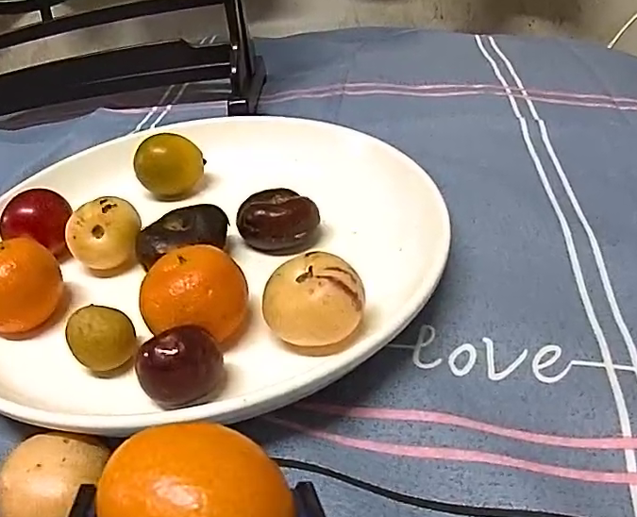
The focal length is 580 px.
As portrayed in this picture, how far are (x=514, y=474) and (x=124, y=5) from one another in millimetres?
463

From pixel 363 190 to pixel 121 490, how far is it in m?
0.245

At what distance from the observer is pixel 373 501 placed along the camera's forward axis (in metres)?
0.173

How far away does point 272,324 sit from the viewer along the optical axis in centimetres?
22.6

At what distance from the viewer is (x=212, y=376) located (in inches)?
7.91

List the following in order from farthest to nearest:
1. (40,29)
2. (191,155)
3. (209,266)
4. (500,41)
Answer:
(500,41), (40,29), (191,155), (209,266)

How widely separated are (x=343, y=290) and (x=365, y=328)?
0.075 ft

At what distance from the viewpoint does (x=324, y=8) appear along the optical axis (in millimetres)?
1061

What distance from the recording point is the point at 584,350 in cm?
22.3

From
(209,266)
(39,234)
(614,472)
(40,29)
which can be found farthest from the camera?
(40,29)

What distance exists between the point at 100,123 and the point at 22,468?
39.1cm

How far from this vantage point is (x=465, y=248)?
28.5 centimetres

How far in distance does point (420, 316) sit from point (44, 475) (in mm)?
164

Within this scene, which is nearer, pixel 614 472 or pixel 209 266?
pixel 614 472

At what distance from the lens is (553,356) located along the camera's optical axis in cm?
22.2

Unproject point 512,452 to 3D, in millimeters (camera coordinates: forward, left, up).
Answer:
(187, -70, -64)

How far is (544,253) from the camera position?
276mm

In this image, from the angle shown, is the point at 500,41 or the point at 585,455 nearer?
the point at 585,455

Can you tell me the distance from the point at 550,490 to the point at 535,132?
27.3 cm

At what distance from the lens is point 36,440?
17.2 centimetres

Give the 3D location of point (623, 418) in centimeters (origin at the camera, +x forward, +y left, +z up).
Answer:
(19.2, -11.8, -5.4)

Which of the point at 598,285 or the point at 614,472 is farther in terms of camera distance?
the point at 598,285

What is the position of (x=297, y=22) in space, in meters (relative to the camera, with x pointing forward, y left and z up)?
(1.085, 0.023, 0.469)
